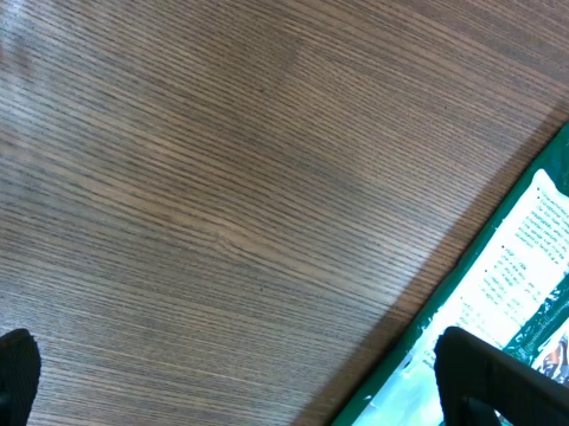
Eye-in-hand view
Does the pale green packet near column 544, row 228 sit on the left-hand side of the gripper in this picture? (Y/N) N.
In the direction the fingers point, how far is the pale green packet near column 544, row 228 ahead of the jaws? Around 4.3 inches.
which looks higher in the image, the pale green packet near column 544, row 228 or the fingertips The pale green packet near column 544, row 228.
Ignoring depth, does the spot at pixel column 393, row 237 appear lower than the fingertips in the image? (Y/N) N.
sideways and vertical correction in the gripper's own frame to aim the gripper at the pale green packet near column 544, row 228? 6.4 inches right / 1.0 inches down.
